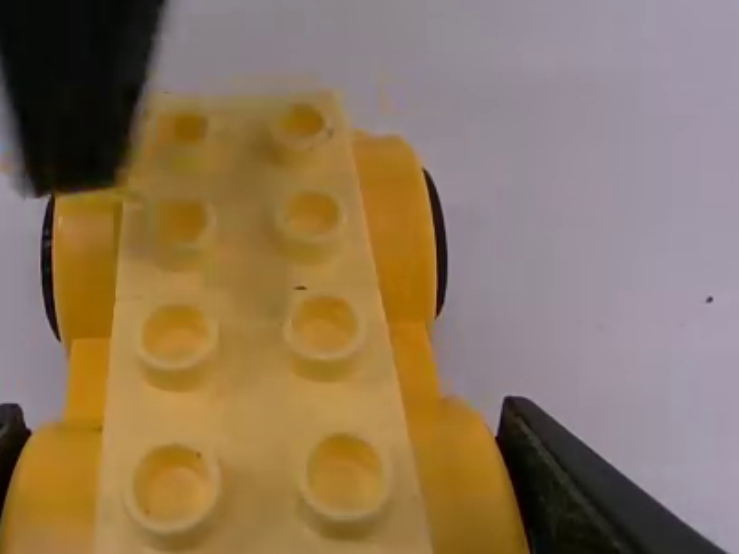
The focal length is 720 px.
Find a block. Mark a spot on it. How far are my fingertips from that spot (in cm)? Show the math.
Where the fingertips would meet: pixel (267, 444), depth ≈ 9.5 cm
Block: pixel (257, 483), depth ≈ 6.9 cm
Forward = object depth − fingertip depth = 6.9 − 9.5 = -2.6 cm
Right of the fingertips ≈ -0.1 cm
Down from the fingertips ≈ -0.6 cm
Straight-line distance = √(forward² + right² + down²) = √((-2.6)² + (-0.1)² + (-0.6)²) = 2.7 cm
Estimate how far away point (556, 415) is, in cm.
11.4
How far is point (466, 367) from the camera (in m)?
0.120
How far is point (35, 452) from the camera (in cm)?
7.7
